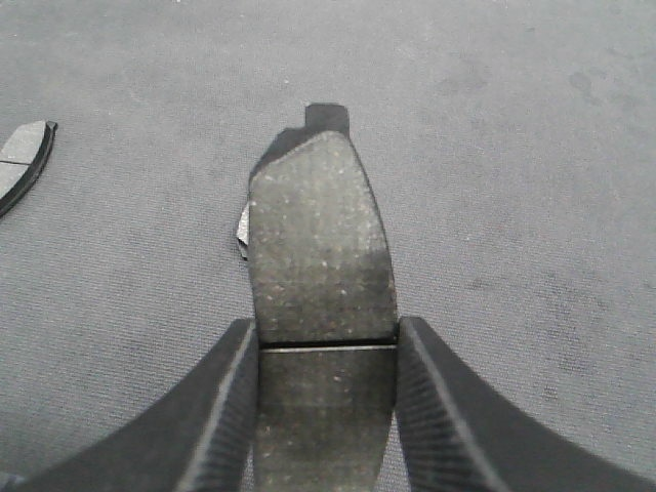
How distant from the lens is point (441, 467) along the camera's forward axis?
0.267 ft

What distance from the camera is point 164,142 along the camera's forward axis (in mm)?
439

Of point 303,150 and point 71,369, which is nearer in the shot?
point 303,150

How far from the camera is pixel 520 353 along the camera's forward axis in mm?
333

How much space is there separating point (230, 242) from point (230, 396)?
301 mm

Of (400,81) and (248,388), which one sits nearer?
(248,388)

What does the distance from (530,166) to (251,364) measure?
36.6 centimetres

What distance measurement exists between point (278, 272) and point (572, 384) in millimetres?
277

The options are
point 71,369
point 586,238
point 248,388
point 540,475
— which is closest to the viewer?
point 540,475

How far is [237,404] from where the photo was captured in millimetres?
93

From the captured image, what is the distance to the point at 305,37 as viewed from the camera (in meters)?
0.516

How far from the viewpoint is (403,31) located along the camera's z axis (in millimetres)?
518

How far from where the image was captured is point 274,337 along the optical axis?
0.117m

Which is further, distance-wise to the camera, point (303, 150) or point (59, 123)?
point (59, 123)

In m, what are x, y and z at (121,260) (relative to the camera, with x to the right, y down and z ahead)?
(-0.152, 0.023, 0.377)

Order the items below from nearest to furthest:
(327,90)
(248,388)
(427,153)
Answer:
(248,388), (427,153), (327,90)

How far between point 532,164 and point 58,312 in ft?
1.236

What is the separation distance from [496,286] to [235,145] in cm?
24.1

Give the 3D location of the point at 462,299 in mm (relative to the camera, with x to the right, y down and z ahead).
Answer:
(94, 49, 353)

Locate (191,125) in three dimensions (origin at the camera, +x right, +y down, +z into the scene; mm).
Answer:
(-120, -92, 450)

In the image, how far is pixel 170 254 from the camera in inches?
14.93

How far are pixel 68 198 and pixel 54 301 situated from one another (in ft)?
0.299

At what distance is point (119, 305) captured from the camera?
1.177 ft
